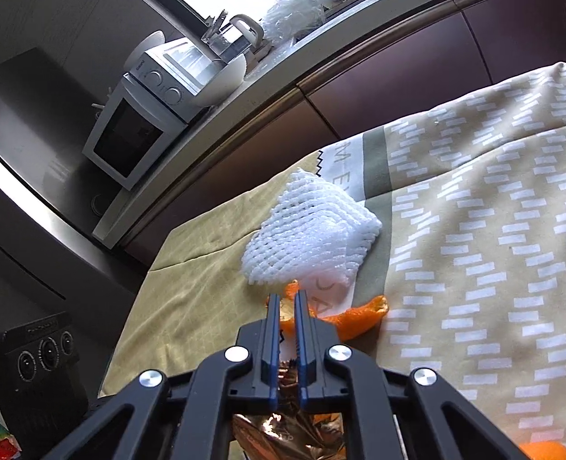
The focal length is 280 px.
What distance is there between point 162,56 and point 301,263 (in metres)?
0.719

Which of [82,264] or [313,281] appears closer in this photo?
[313,281]

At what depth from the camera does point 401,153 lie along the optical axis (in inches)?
7.37

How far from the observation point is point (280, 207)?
0.224 meters

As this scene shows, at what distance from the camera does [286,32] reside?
2.232 ft

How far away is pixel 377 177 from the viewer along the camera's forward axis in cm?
19.7

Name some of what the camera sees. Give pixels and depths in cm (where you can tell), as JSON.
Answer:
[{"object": "microwave", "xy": [134, 134], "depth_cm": 70.5}, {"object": "net", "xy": [309, 237]}]

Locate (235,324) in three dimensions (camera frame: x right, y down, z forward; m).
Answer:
(-0.039, 0.078, 0.215)

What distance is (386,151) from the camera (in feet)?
0.654

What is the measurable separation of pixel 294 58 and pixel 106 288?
0.883 metres

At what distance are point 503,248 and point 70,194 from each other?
103.4 centimetres

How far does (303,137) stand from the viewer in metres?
0.492

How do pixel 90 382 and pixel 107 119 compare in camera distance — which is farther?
pixel 90 382

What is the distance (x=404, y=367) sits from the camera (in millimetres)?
111

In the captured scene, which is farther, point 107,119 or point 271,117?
point 107,119

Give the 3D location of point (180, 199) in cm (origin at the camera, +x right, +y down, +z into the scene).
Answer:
(-24.0, -7.3, 61.5)

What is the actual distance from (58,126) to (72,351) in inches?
40.80

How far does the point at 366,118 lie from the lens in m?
0.453
